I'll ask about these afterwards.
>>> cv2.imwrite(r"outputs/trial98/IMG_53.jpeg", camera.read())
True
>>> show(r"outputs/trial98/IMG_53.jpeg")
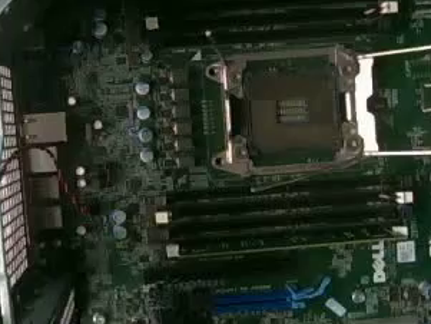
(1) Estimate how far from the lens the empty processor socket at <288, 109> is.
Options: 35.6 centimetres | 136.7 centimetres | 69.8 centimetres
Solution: 35.6 centimetres
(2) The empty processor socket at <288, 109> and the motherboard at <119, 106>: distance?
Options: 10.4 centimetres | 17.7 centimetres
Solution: 10.4 centimetres
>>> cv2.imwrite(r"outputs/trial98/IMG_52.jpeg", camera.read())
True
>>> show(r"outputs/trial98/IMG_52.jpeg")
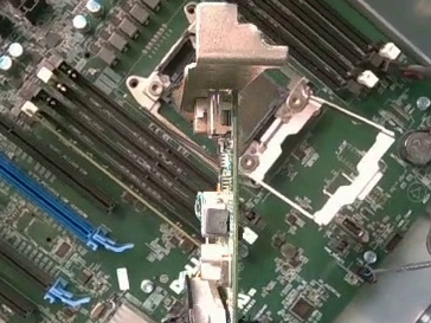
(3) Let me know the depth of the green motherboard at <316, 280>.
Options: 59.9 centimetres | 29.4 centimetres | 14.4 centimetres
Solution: 29.4 centimetres
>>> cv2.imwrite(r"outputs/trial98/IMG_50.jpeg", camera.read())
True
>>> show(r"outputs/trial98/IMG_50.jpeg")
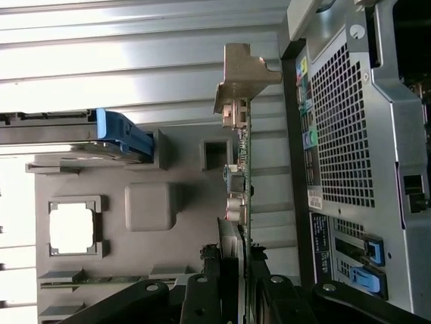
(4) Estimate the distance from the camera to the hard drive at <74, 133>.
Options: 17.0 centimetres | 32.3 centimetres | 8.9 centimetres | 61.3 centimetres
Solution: 17.0 centimetres
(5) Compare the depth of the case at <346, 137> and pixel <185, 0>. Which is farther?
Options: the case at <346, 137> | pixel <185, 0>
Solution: pixel <185, 0>
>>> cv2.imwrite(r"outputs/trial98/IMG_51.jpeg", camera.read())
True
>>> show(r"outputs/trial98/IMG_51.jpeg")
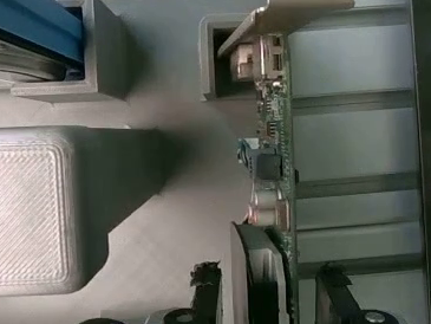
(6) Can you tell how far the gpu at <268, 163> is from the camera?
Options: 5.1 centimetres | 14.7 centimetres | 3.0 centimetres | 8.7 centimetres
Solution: 14.7 centimetres
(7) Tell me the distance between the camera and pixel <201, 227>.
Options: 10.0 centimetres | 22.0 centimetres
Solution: 22.0 centimetres
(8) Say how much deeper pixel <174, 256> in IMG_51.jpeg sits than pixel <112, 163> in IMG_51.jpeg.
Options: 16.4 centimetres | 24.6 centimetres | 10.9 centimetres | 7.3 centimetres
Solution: 10.9 centimetres
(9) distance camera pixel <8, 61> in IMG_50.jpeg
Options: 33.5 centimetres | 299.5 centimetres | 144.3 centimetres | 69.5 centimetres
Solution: 33.5 centimetres
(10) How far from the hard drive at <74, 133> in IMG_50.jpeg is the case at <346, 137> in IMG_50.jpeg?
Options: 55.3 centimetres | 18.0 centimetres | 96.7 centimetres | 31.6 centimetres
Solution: 18.0 centimetres
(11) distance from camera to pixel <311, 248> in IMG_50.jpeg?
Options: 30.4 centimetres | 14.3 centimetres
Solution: 30.4 centimetres
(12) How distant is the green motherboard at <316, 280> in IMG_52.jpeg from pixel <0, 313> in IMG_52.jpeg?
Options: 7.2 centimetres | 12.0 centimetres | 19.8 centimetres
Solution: 19.8 centimetres
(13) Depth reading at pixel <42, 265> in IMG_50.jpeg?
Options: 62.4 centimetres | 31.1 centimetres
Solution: 31.1 centimetres
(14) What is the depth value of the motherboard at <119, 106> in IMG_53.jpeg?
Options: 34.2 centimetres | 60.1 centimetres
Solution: 34.2 centimetres
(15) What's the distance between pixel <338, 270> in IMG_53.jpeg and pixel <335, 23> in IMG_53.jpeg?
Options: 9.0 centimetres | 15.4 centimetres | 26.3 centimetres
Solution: 15.4 centimetres
